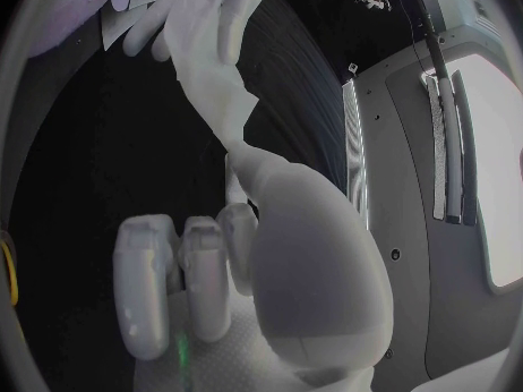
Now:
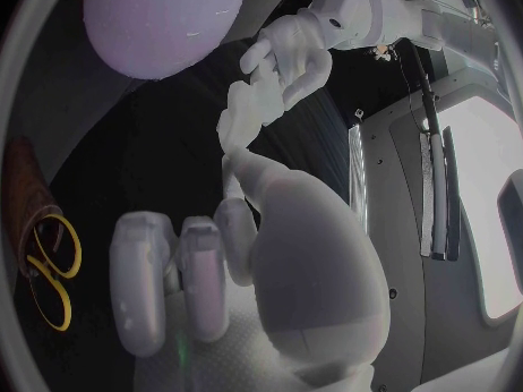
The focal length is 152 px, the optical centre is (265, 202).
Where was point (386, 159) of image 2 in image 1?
[384, 114]
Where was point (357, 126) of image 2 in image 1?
[351, 81]
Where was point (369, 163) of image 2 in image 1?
[365, 120]
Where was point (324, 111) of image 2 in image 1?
[314, 67]
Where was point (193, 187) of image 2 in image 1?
[167, 164]
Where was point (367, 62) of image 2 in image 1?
[359, 11]
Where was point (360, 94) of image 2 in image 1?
[353, 48]
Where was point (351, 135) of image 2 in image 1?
[345, 91]
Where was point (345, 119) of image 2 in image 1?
[338, 75]
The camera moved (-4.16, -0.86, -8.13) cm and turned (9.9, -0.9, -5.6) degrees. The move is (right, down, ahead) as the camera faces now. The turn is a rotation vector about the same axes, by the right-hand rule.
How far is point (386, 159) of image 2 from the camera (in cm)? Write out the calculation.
In image 1: (384, 114)
Lens distortion: too large to triangulate
Depth by eye ≈ 168.8 cm
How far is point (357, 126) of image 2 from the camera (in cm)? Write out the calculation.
In image 1: (351, 81)
Lens distortion: too large to triangulate
Depth by eye ≈ 244.0 cm
